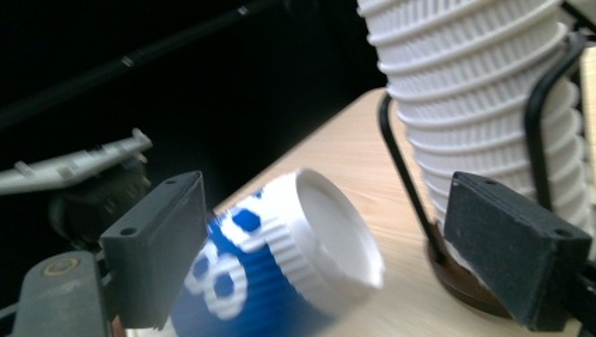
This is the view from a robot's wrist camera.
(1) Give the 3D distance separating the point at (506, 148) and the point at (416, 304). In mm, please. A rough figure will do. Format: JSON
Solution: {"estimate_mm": 121}
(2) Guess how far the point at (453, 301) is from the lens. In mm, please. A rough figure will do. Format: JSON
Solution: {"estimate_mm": 193}
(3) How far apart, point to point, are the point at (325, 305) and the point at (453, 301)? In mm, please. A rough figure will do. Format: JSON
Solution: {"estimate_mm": 132}
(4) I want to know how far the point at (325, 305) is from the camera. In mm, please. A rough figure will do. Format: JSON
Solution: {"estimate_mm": 104}
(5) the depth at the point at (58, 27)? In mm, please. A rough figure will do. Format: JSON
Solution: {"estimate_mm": 984}
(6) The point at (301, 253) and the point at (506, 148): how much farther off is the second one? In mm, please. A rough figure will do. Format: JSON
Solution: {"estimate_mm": 36}
